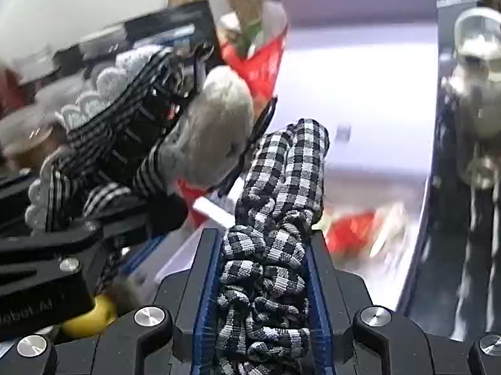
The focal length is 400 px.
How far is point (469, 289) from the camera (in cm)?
32.7
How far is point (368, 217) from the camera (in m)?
0.408
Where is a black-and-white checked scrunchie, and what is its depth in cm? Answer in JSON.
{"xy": [261, 296], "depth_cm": 9.8}
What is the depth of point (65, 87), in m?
0.379
